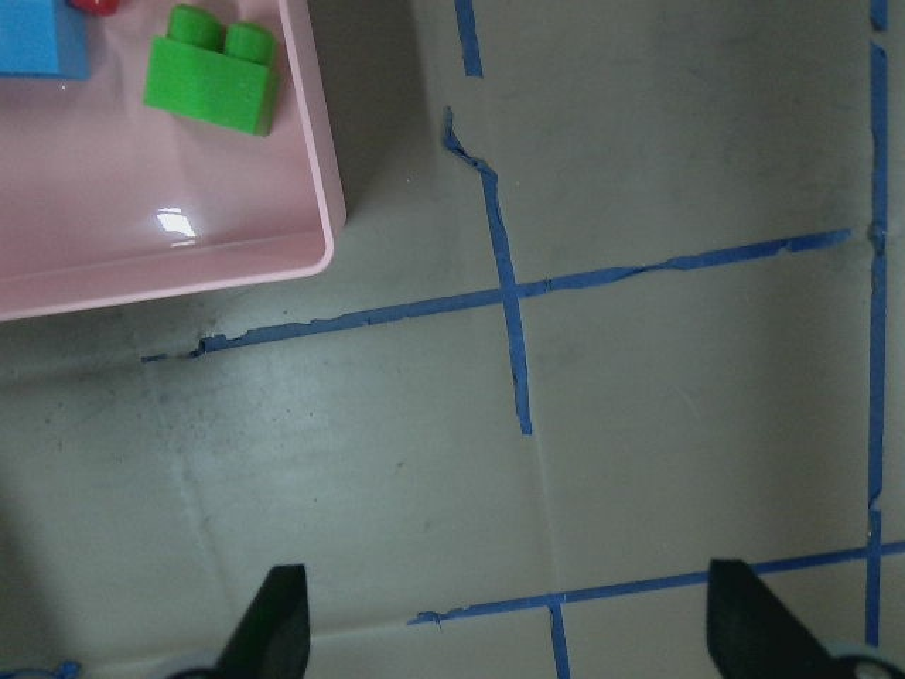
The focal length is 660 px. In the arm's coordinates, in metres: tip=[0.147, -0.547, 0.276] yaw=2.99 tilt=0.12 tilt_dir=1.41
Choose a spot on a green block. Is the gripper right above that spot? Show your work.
Green block: at (208, 78)
Where the gripper would land: (476, 336)
Gap right in the image ~ -0.143 m
Gap up in the image ~ 0.156 m
Image right, in the arm's axes = (cos(yaw), sin(yaw)) = (cos(2.99), sin(2.99)) = (-0.989, 0.151)
Image up, in the arm's axes = (-sin(yaw), cos(yaw)) = (-0.151, -0.989)
Move = gap right * image right + gap up * image up = -0.143 * (-0.989, 0.151) + 0.156 * (-0.151, -0.989) = (0.118, -0.176) m
Target = tip + move = (0.147, -0.547) + (0.118, -0.176) = (0.265, -0.723) m
Distance to move = sqrt(0.118**2 + (-0.176)**2) = 0.212 m
Lined up (within 0.02 m)? 0.212 >= 0.02, so no
